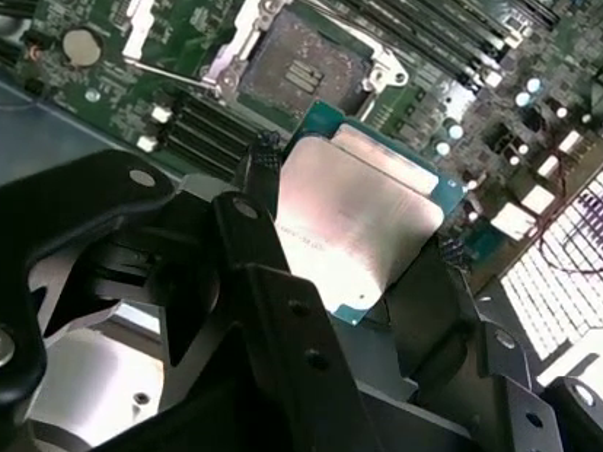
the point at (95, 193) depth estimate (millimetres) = 96
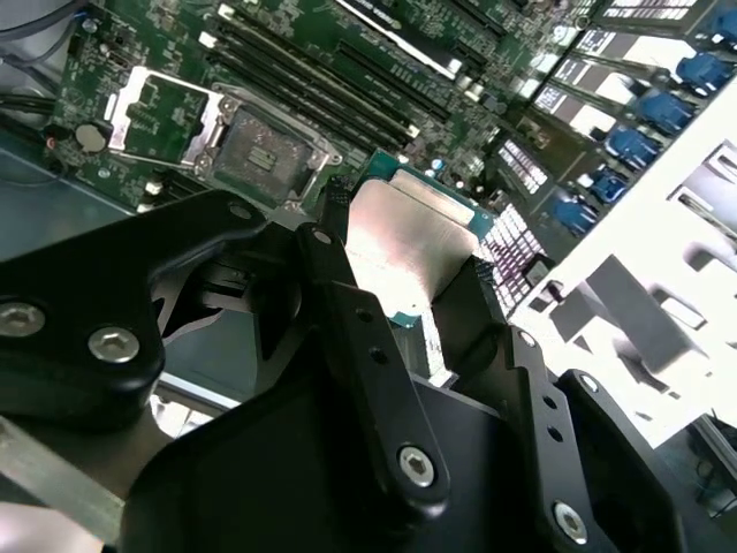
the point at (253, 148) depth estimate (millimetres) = 336
